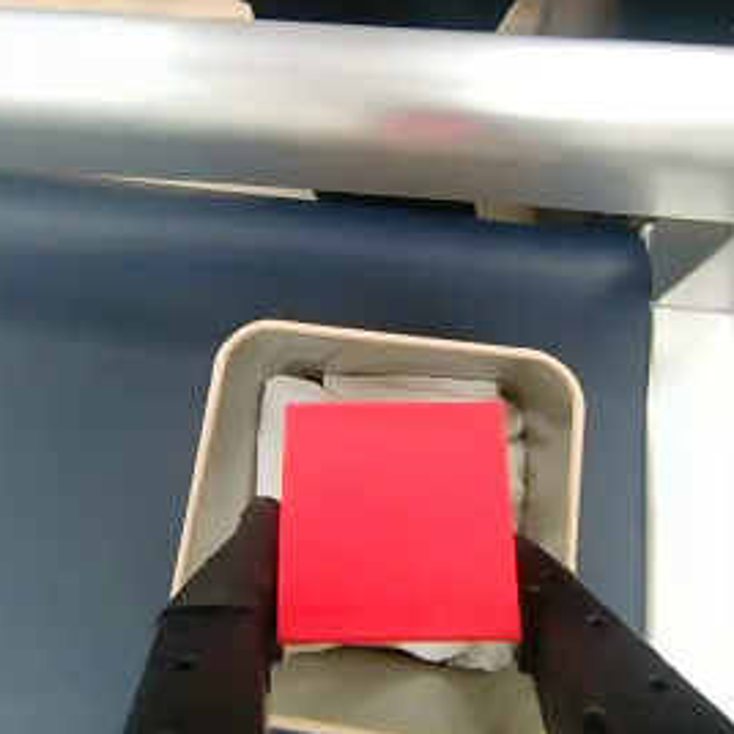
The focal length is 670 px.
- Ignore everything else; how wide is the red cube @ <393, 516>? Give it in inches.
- about 1.5 in
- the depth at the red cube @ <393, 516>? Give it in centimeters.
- about 11.2 cm
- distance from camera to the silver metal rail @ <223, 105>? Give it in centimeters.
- about 13.9 cm
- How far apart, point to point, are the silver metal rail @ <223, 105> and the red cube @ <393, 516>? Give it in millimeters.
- about 89 mm
